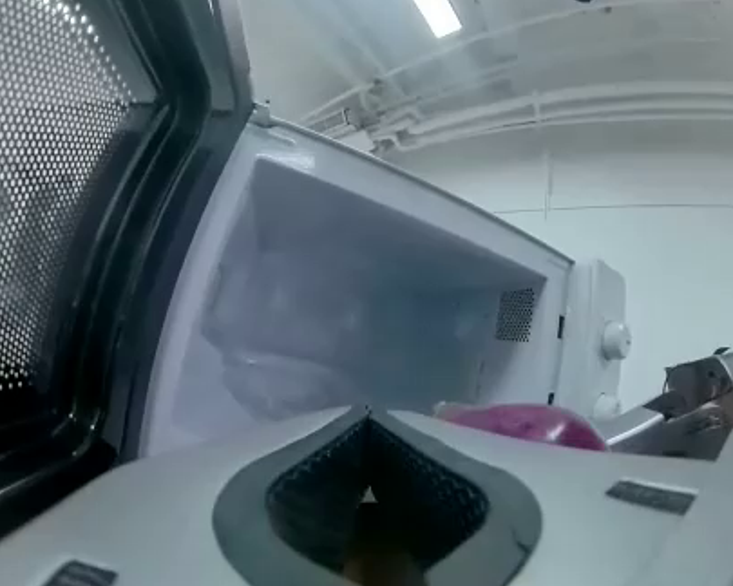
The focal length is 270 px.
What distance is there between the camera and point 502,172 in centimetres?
218.6

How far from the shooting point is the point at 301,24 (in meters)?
1.75

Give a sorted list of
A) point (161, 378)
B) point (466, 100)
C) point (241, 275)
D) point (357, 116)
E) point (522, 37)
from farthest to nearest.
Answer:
point (357, 116)
point (466, 100)
point (522, 37)
point (241, 275)
point (161, 378)

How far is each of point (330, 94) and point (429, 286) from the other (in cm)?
337.8

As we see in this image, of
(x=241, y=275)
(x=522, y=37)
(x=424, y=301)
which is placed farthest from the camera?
(x=522, y=37)

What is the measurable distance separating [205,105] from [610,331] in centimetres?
36.4

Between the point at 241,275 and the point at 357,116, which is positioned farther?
the point at 357,116

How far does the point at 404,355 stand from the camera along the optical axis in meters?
0.45

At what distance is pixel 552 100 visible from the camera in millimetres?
1484

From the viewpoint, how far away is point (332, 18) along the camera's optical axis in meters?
1.76

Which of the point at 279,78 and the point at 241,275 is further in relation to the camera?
the point at 279,78

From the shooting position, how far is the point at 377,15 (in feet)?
5.58

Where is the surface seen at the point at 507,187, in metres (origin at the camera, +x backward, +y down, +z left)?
(-2.119, -0.917, -1.241)

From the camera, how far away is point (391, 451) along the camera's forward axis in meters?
0.09

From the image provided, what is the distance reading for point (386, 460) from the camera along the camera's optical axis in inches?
3.56

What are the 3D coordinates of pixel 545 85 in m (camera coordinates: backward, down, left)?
(-1.827, -1.891, -1.659)

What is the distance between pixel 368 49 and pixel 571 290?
2.87 m

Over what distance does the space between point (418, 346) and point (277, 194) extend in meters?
0.31

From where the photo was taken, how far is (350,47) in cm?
207.3

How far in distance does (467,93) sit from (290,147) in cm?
294.0

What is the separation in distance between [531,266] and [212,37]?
281 millimetres

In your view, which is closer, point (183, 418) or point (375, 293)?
point (183, 418)

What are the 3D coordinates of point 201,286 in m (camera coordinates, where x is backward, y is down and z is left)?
(-0.145, -0.002, 0.095)
